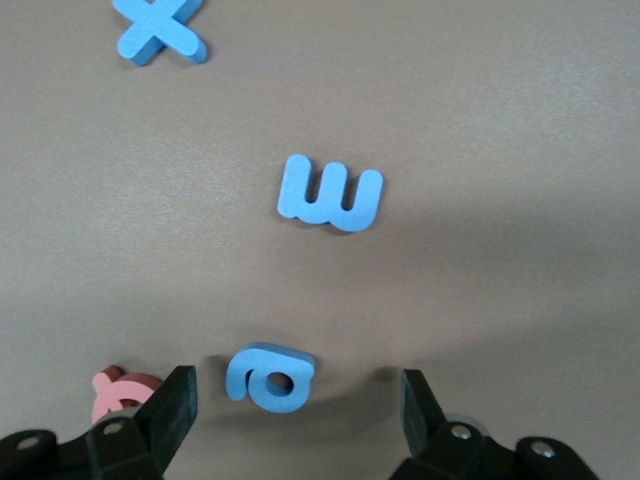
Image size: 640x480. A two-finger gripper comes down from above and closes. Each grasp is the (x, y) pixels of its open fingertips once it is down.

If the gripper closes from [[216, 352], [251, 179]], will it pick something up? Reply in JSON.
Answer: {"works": false, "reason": "misses"}

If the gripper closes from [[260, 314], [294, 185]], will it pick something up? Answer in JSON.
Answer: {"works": false, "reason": "finger_hits_object"}

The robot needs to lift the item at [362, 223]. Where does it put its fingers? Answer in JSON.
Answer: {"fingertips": [[317, 251], [342, 135]]}

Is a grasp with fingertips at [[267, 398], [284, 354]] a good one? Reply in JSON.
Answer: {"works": false, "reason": "too_narrow"}

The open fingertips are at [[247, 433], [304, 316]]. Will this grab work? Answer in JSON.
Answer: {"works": true}

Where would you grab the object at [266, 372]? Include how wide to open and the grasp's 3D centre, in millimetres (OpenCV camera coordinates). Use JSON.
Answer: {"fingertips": [[258, 425], [283, 319]], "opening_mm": 46, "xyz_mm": [-21, 53, 157]}

